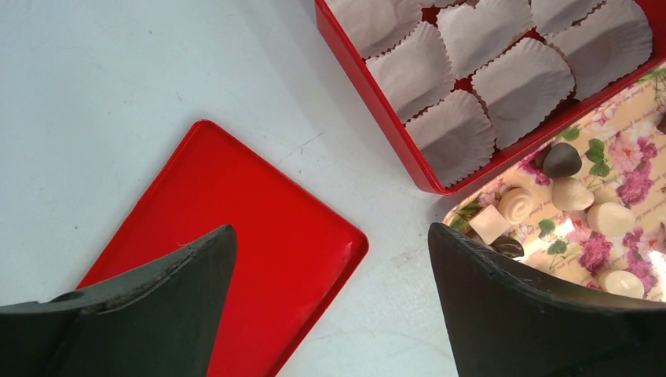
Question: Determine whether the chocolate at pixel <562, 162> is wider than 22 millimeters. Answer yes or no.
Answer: Yes.

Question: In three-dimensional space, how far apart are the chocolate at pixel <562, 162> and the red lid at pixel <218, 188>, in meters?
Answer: 0.315 meters

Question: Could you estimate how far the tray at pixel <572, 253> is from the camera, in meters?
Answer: Maybe 0.319 meters.

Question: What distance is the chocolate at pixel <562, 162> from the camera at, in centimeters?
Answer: Somewhere near 29.8 centimeters.

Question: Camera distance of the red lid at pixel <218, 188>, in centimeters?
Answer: I'd estimate 32.2 centimeters.

